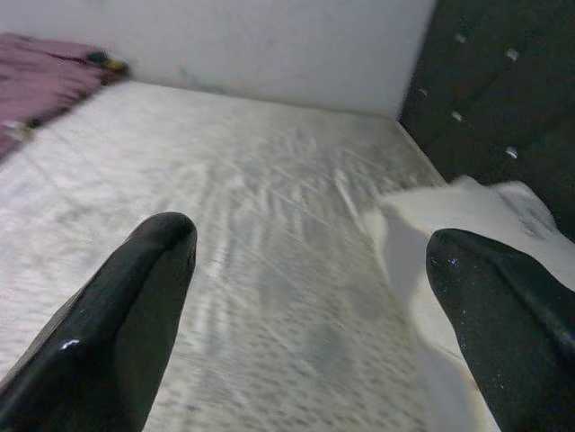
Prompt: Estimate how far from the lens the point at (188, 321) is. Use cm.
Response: 52 cm

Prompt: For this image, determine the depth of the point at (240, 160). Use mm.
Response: 962 mm

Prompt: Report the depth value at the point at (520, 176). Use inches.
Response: 30 in

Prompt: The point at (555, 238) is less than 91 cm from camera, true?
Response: yes

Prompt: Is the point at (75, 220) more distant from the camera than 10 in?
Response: yes

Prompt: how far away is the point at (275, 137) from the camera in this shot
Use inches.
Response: 45 in

